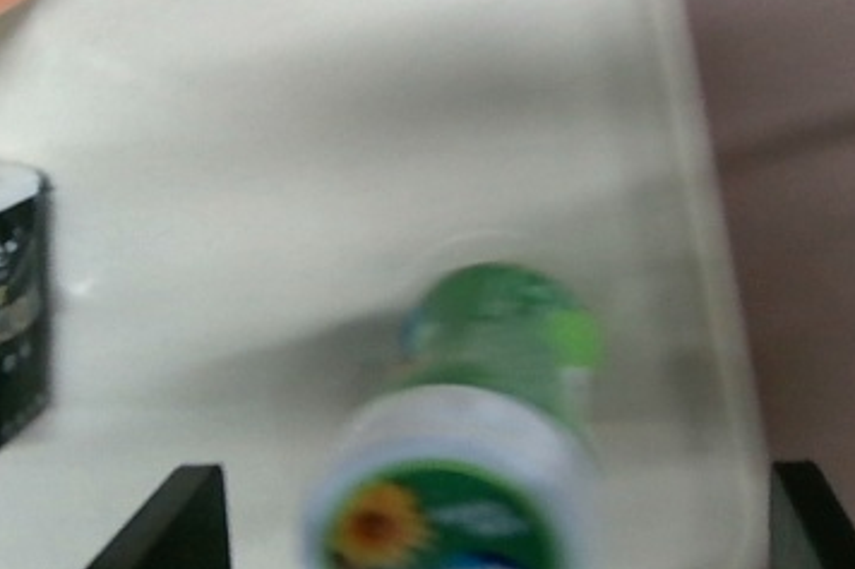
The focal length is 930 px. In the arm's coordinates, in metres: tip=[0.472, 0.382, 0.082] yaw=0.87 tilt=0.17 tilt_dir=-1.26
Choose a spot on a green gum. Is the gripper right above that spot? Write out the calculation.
Green gum: at (452, 522)
Going straight down, the gripper lands at: (517, 433)
Gap right in the image ≈ -0.010 m
Gap up in the image ≈ -0.014 m
Image right, in the arm's axes = (cos(yaw), sin(yaw)) = (cos(0.87), sin(0.87)) = (0.645, 0.764)
Image up, in the arm's axes = (-sin(yaw), cos(yaw)) = (-0.764, 0.645)
Move = gap right · image right + gap up · image up = -0.010 · (0.645, 0.764) + (-0.014) · (-0.764, 0.645) = (0.004, -0.017) m
Target = tip + move = (0.472, 0.382) + (0.004, -0.017) = (0.476, 0.365) m
Distance to move = √(0.004² + (-0.017)²) = 0.017 m
Lined up (within 0.02 m)? 0.017 < 0.02, so yes
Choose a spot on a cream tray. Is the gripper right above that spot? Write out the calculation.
Cream tray: at (387, 8)
Going straight down, the gripper lands at: (517, 433)
Gap right in the image ≈ -0.039 m
Gap up in the image ≈ 0.068 m
Image right, in the arm's axes = (cos(yaw), sin(yaw)) = (cos(0.87), sin(0.87)) = (0.645, 0.764)
Image up, in the arm's axes = (-sin(yaw), cos(yaw)) = (-0.764, 0.645)
Move = gap right · image right + gap up · image up = -0.039 · (0.645, 0.764) + 0.068 · (-0.764, 0.645) = (-0.077, 0.014) m
Target = tip + move = (0.472, 0.382) + (-0.077, 0.014) = (0.395, 0.396) m
Distance to move = √((-0.077)² + 0.014²) = 0.078 m
Lined up (within 0.02 m)? 0.078 ≥ 0.02, so no
